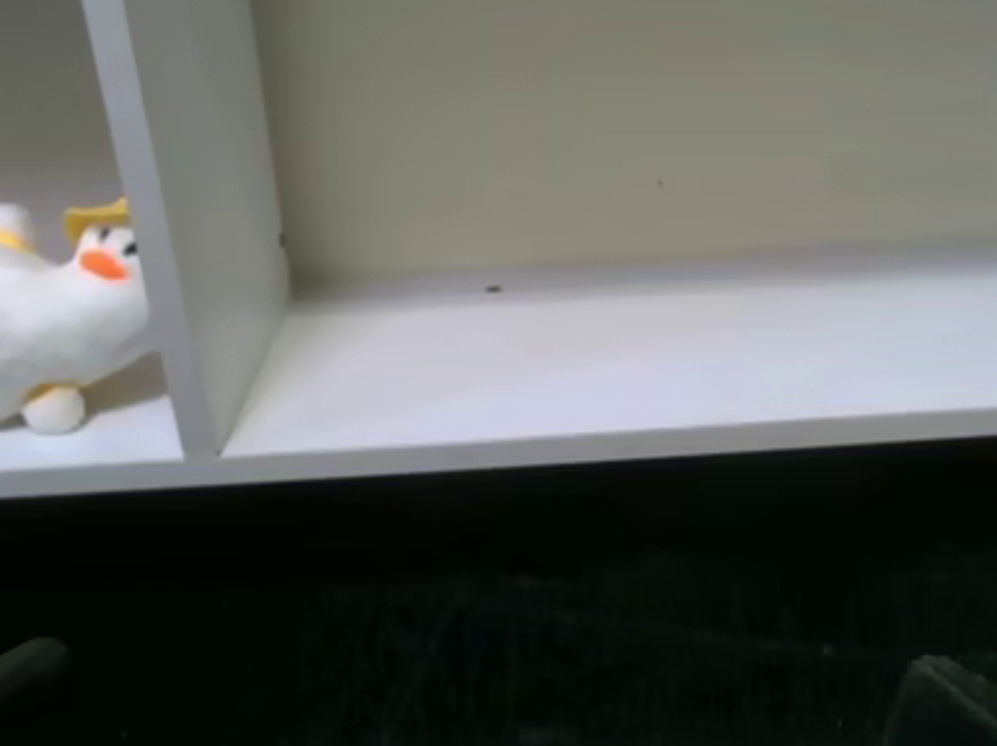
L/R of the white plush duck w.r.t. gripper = left
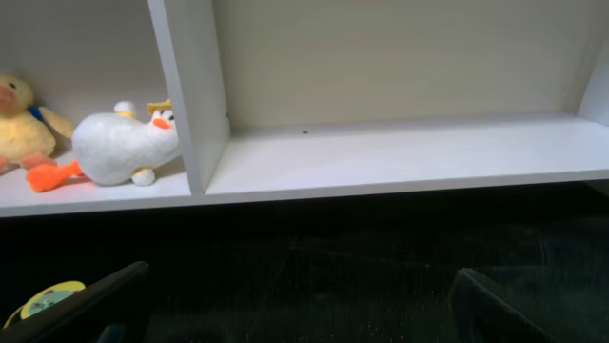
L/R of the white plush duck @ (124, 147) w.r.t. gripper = left
